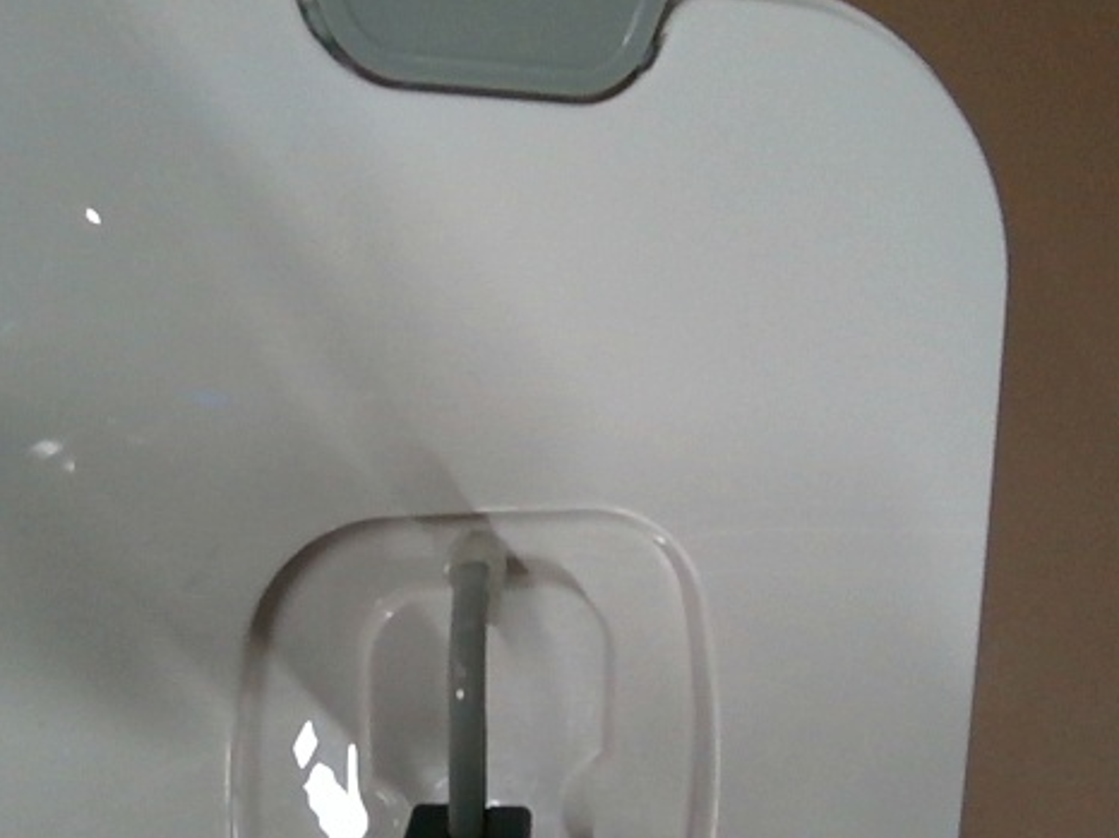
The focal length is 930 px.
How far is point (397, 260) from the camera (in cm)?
16.2
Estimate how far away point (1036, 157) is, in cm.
43.9
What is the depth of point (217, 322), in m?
0.16
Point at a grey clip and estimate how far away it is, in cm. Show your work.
Pixel: (488, 25)
Opposite edges: (318, 27), (656, 27)
Apparent size = 656 − 318 = 338 px
Actual size ≈ 5.6 cm
Distance = focal length × actual size ÷ apparent size = 930 × 5.6 ÷ 338 = 15.4 cm
